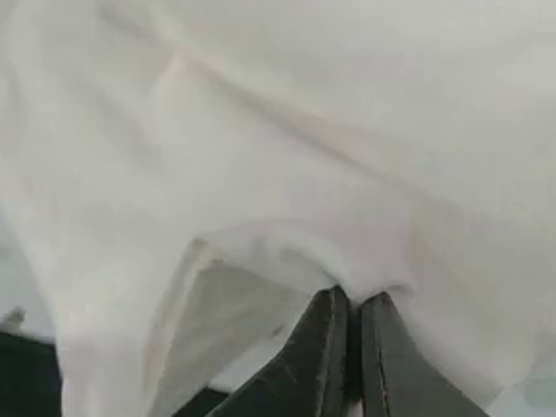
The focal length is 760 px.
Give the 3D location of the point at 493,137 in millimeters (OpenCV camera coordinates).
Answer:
(70, -23, 239)

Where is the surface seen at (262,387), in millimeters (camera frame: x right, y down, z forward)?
(-2, 22, 95)

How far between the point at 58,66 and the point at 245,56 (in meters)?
0.06

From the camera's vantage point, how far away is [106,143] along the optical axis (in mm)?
250

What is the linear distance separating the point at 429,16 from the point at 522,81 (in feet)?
0.12

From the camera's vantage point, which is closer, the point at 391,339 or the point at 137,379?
the point at 391,339

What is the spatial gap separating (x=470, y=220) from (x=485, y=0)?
0.07 metres

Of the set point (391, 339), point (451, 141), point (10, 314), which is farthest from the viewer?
point (10, 314)

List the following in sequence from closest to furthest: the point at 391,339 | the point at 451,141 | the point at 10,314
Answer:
the point at 391,339
the point at 451,141
the point at 10,314

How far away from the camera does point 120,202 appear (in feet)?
0.83

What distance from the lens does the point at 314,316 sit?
0.413 feet

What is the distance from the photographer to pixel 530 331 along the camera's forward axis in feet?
0.85

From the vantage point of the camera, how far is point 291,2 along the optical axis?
0.23 metres

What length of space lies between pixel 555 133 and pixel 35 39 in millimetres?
167

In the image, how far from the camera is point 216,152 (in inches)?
9.75

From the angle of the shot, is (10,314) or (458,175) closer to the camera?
(458,175)

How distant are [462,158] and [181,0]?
101 mm

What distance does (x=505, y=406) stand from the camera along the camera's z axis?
26.9 cm

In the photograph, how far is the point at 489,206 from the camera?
0.808 ft

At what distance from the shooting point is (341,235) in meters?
0.26

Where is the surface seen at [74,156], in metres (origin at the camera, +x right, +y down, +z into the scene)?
(-0.065, -0.017, 0.252)

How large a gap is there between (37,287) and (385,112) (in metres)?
0.14

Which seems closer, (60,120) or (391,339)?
(391,339)
